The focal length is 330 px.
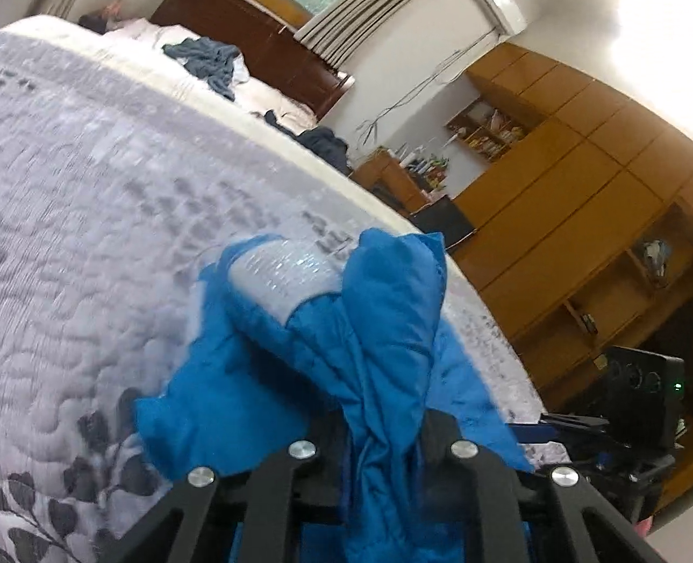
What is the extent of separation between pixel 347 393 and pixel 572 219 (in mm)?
2186

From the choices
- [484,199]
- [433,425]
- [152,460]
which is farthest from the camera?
[484,199]

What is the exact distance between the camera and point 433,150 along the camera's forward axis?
11.322 feet

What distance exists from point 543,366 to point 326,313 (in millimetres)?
2211

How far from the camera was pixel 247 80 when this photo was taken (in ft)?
6.95

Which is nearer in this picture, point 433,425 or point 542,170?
point 433,425

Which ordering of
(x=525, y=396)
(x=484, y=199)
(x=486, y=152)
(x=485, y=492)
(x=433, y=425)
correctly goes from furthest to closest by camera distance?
(x=486, y=152) → (x=484, y=199) → (x=525, y=396) → (x=433, y=425) → (x=485, y=492)

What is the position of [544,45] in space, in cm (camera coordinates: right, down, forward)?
(184.7, -242.3, 220.9)

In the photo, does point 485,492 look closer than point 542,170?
Yes

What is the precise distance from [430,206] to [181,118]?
7.418ft

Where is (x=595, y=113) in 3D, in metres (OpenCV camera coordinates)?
(1.776, -1.312, 1.690)

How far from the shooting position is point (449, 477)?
2.60 inches

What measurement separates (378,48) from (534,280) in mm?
2466

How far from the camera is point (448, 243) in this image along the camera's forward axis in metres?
2.24

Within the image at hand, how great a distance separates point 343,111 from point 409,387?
130.67 inches

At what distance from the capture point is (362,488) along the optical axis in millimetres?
80

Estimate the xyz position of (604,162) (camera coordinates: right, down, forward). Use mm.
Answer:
(1673, -850, 1602)

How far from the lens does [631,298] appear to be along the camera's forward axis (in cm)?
147.9

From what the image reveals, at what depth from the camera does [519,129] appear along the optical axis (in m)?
2.72

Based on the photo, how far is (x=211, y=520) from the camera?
0.171 ft

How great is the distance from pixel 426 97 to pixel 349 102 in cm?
84.8

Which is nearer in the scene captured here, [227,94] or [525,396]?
[525,396]

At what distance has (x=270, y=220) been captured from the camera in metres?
0.40
